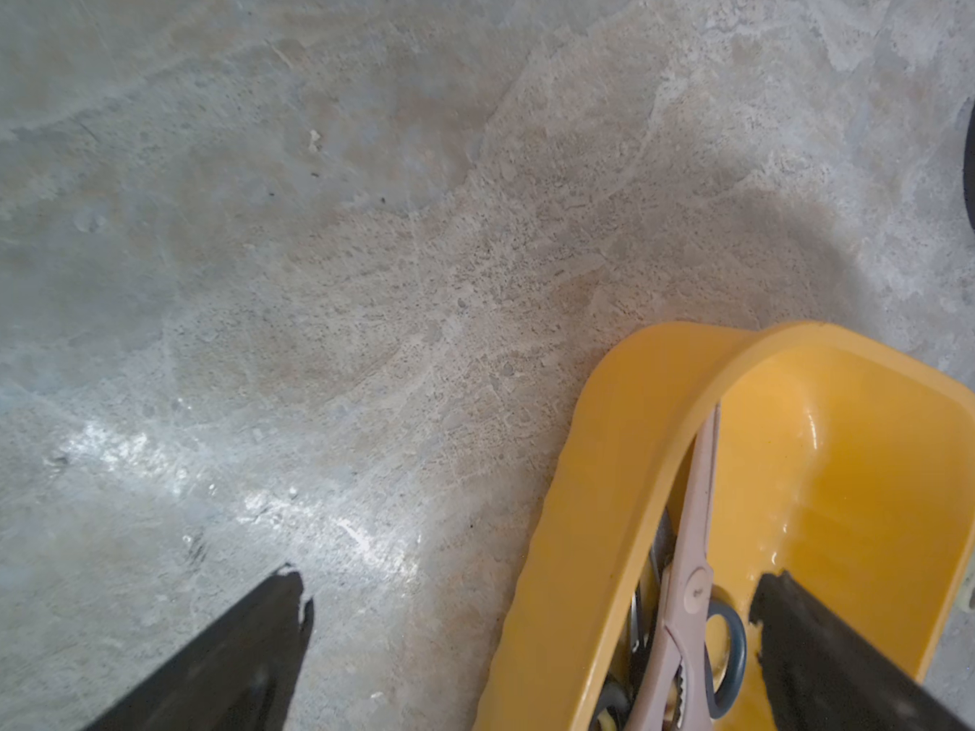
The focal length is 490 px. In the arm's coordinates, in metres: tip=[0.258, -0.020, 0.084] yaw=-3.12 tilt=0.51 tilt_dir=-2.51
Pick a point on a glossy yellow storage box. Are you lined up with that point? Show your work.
Glossy yellow storage box: pixel (852, 467)
Spot straight below the gripper: (443, 440)
Error right in the image ~ 0.174 m
Error up in the image ~ -0.034 m
Image right, in the arm's axes = (cos(yaw), sin(yaw)) = (cos(-3.12), sin(-3.12)) = (-1.000, -0.022)
Image up, in the arm's axes = (-sin(yaw), cos(yaw)) = (0.022, -1.000)
Move = error right * image right + error up * image up = 0.174 * (-1.000, -0.022) + (-0.034) * (0.022, -1.000) = (-0.175, 0.030) m
New position = tip + move = (0.258, -0.020) + (-0.175, 0.030) = (0.083, 0.010) m
Length of the move = sqrt((-0.175)**2 + 0.030**2) = 0.178 m
Lined up (within 0.02 m)? 0.178 >= 0.02, so no
